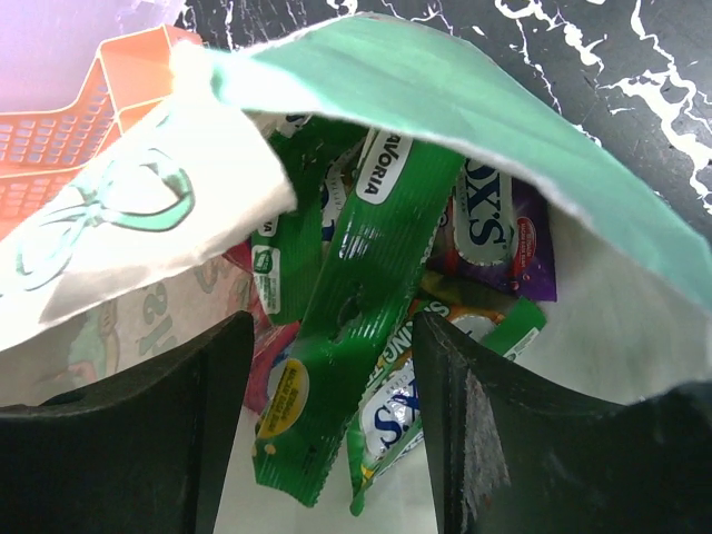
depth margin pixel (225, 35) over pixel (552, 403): 38.9 cm
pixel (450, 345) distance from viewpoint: 10.9 cm
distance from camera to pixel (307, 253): 17.5 cm
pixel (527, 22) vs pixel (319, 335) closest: pixel (319, 335)
